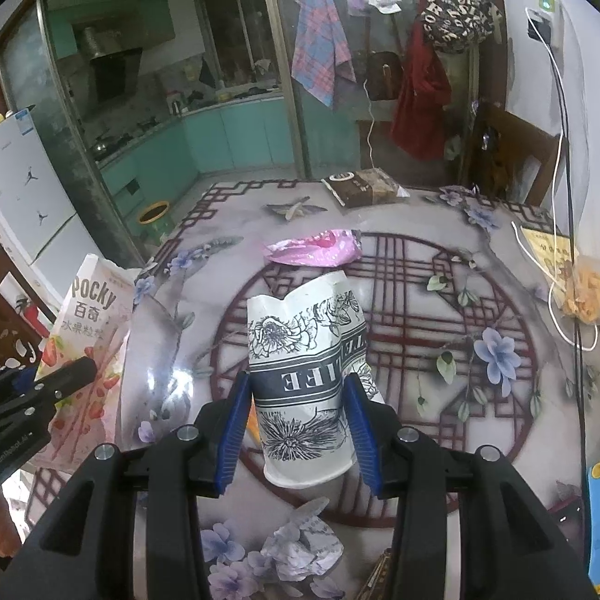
> The camera defines the axes x right, y down, z forward. What's the position of the pink wrapper relative to it in centimetres?
2.7, -9.3, 42.3
> In the camera's frame, with x right, y down, z forward, what is the (x, y, z) position of the crumpled paper ball in centimetres?
0.5, 19.2, 16.6
> What translation vector, in centimetres, points from the camera to the crumpled paper cup? Axes: x right, y down, z forward.
0.3, 2.0, 10.6
